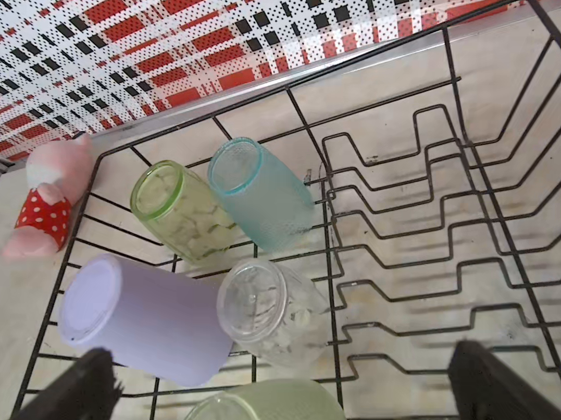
Question: Sideways bump of the frosted cup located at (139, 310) with the gripper: leading edge is left or right, camera view?
Answer: Left.

Question: Compared with the frosted cup, does the pale teal frosted tumbler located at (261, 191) have more room between it and the photo's bottom edge?
Answer: Yes.

Question: If this photo were rotated 90 degrees clockwise, would the frosted cup be below or above the pale teal frosted tumbler?
Answer: Above.

Question: Sorting the frosted cup and the pale teal frosted tumbler by pixel row counted from the top, largest first, which ends up first in the list: the pale teal frosted tumbler or the frosted cup?
Answer: The frosted cup.

